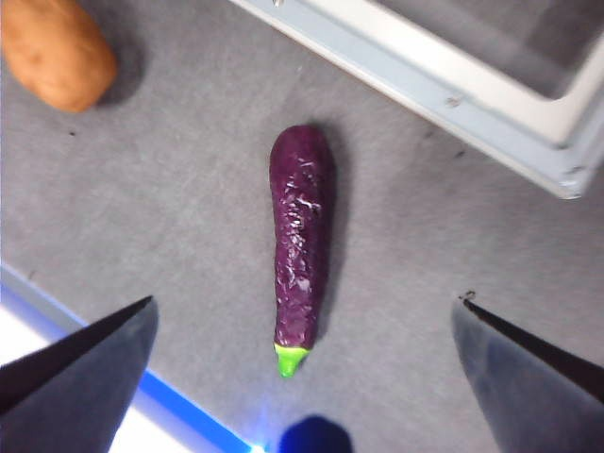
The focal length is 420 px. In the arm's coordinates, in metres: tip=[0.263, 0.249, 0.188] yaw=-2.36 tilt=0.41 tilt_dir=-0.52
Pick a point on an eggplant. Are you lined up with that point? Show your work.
Eggplant: at (303, 169)
Spot straight below the gripper: (337, 272)
Error right in the image ≈ -0.021 m
Error up in the image ≈ 0.068 m
Image right, in the arm's axes = (cos(yaw), sin(yaw)) = (cos(-2.36), sin(-2.36)) = (-0.710, -0.704)
Image up, in the arm's axes = (-sin(yaw), cos(yaw)) = (0.704, -0.710)
Move = error right × image right + error up × image up = -0.021 × (-0.710, -0.704) + 0.068 × (0.704, -0.710) = (0.063, -0.033) m
Target = tip + move = (0.263, 0.249) + (0.063, -0.033) = (0.326, 0.216) m
Length of the move = √(0.063² + (-0.033)²) = 0.071 m
Lined up (within 0.02 m)? 0.071 ≥ 0.02, so no
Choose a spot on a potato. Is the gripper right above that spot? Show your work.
Potato: at (58, 52)
Spot straight below the gripper: (337, 272)
Error right in the image ≈ -0.172 m
Error up in the image ≈ 0.139 m
Image right, in the arm's axes = (cos(yaw), sin(yaw)) = (cos(-2.36), sin(-2.36)) = (-0.710, -0.704)
Image up, in the arm's axes = (-sin(yaw), cos(yaw)) = (0.704, -0.710)
Move = error right × image right + error up × image up = -0.172 × (-0.710, -0.704) + 0.139 × (0.704, -0.710) = (0.220, 0.022) m
Target = tip + move = (0.263, 0.249) + (0.220, 0.022) = (0.483, 0.271) m
Length of the move = √(0.220² + 0.022²) = 0.221 m
Lined up (within 0.02 m)? 0.221 ≥ 0.02, so no
